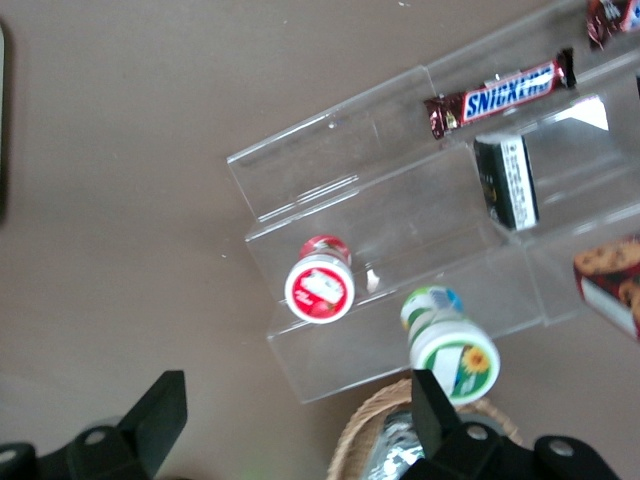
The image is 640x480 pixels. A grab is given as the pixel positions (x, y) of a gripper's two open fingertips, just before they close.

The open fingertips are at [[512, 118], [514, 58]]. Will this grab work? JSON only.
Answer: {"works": true}

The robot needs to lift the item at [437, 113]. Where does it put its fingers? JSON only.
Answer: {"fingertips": [[488, 63], [529, 119]]}

